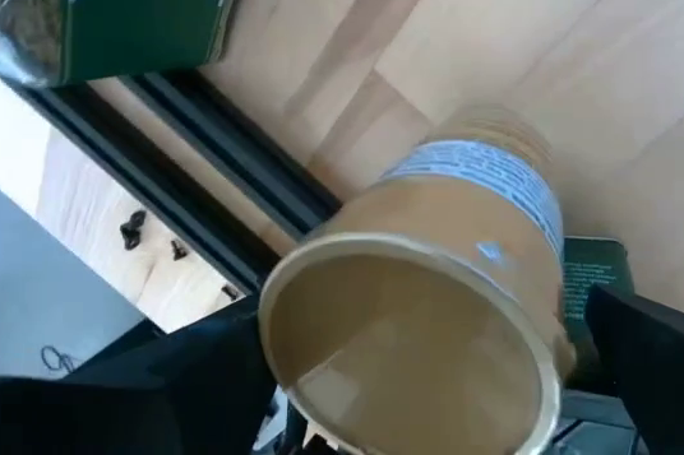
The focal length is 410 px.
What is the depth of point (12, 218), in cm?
185.6
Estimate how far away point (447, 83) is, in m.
0.163
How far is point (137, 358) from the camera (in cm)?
6.7
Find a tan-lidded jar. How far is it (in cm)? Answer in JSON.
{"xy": [419, 351], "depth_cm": 9.3}
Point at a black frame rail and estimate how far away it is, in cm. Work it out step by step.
Location: (121, 149)
Edges: (131, 193), (165, 154)
Size in pixels = √((165 - 131)² + (193 - 154)²) = 52 px
Real size ≈ 2.8 cm
Depth = focal length · real size / size in pixels = 410 · 2.8 / 52 = 22.1 cm
